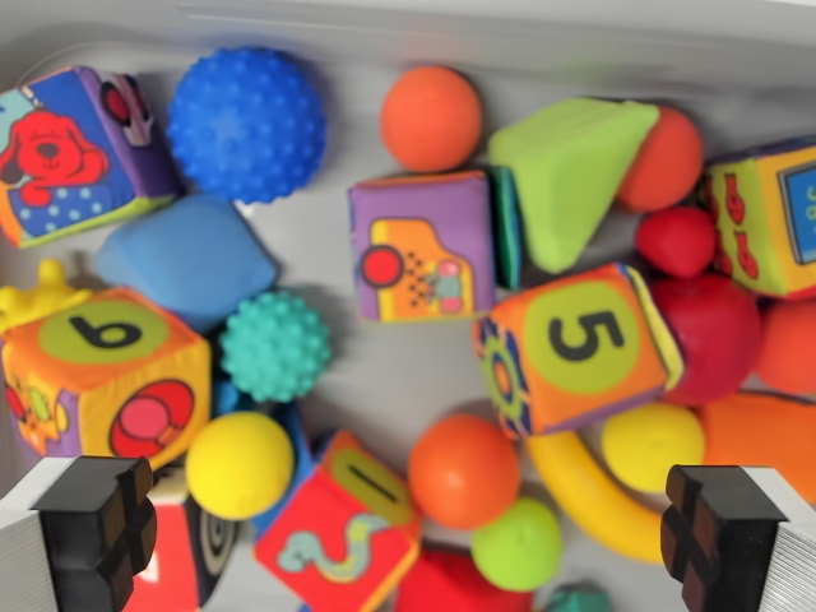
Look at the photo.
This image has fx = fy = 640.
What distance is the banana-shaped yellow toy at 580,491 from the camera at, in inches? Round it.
The camera is 17 in from the banana-shaped yellow toy at 580,491.
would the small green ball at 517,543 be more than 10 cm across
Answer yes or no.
No
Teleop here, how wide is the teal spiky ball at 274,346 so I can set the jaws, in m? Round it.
Around 0.07 m, I'd say.
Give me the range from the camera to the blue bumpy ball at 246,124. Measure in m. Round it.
Depth: 0.33 m.
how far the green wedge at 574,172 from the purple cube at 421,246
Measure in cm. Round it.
It's about 9 cm.
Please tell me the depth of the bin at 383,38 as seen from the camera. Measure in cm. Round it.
The depth is 33 cm.
